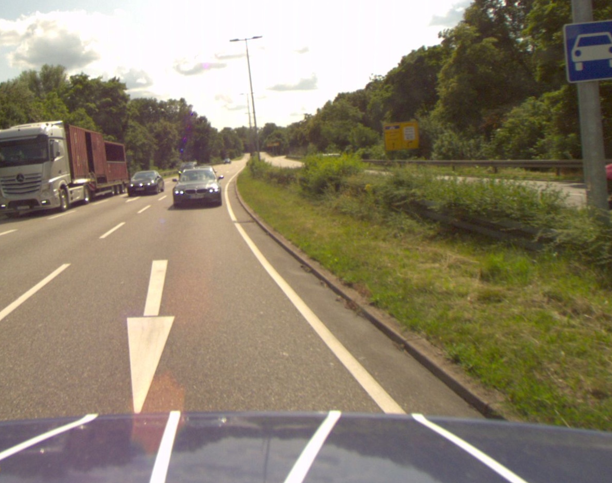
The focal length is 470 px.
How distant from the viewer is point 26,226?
46.4 ft

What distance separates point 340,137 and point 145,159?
29.4 m

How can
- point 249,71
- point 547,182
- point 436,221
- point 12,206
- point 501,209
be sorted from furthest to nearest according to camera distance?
1. point 249,71
2. point 547,182
3. point 12,206
4. point 436,221
5. point 501,209

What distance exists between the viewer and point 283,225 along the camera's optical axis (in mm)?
11422

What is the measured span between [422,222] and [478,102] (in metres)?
40.9

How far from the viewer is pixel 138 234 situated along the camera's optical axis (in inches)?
453

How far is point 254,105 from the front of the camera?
33.4 meters

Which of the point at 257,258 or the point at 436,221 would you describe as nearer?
the point at 436,221

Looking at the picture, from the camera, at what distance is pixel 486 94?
46159 millimetres

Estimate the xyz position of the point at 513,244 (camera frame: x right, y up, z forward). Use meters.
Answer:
(2.28, 0.01, 6.45)

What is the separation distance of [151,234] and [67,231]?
9.95ft

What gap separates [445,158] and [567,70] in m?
33.6

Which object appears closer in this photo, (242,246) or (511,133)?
(242,246)

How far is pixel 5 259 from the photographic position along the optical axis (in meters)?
8.53

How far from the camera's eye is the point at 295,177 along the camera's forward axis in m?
19.4

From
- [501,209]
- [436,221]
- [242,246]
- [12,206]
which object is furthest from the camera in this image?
[12,206]

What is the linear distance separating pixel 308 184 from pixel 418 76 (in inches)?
2713

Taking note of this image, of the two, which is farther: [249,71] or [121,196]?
[249,71]

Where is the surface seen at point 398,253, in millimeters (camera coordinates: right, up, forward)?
(1257, -151, 7851)

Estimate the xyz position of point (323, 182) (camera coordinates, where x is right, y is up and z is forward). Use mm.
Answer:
(357, 1627, 13607)

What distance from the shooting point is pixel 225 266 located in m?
7.92

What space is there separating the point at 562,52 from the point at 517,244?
226 cm

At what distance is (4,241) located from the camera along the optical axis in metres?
10.9
